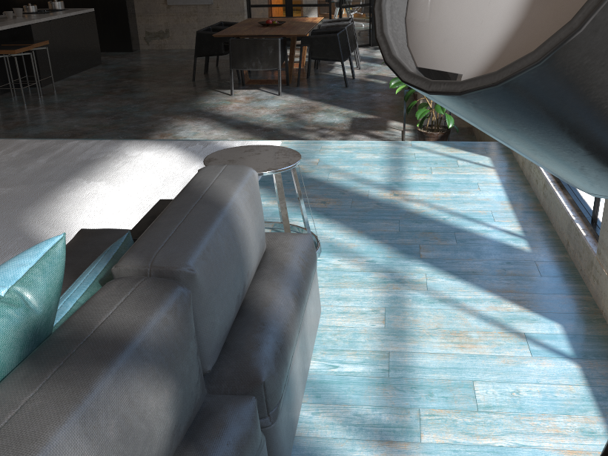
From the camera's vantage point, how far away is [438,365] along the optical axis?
2297 millimetres

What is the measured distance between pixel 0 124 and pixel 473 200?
617 cm

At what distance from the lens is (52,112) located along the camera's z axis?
330 inches

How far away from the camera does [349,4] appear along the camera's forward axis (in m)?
12.7

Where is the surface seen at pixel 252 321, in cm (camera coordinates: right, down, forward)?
(-15, 27, 188)

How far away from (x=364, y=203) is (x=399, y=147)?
1185 mm

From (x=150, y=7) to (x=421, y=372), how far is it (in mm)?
12609

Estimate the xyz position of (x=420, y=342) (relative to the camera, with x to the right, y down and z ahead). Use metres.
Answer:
(0.44, 0.43, 2.43)

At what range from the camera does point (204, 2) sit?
1313cm

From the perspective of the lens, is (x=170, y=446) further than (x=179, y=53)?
No

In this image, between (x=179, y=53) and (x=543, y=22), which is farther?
(x=179, y=53)

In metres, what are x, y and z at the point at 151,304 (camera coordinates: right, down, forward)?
(-0.32, 0.16, 1.39)

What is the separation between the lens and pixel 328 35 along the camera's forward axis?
360 inches

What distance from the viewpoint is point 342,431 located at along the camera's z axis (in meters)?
2.00

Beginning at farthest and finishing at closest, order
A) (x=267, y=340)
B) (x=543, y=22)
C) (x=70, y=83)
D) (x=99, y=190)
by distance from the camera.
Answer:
(x=70, y=83)
(x=99, y=190)
(x=267, y=340)
(x=543, y=22)

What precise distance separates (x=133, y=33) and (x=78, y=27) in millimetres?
2369

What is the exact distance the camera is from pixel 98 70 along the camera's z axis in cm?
1129

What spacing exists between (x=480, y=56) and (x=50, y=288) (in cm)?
120

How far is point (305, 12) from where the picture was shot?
1321cm

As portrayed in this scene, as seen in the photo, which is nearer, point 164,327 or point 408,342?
point 164,327

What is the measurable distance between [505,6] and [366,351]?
223cm

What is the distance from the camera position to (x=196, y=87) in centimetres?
964

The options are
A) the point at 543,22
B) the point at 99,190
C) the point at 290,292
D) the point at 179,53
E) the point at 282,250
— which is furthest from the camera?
the point at 179,53
